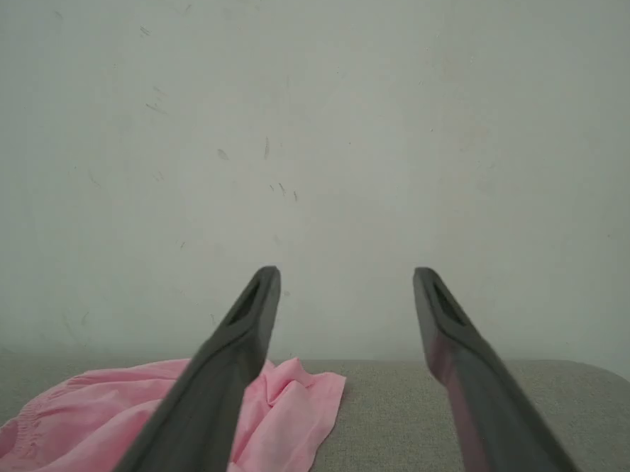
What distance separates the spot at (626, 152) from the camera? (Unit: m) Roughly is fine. The spot at (626, 152) sits about 0.40 m away.
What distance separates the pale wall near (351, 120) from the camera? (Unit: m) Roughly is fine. The pale wall near (351, 120) sits about 0.44 m away.
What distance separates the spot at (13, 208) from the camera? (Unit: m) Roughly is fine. The spot at (13, 208) sits about 0.55 m away.
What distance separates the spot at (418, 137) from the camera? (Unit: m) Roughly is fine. The spot at (418, 137) sits about 0.44 m away.
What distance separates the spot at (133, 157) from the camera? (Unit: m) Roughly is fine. The spot at (133, 157) sits about 0.50 m away.
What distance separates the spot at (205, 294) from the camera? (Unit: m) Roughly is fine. The spot at (205, 294) sits about 0.55 m away.
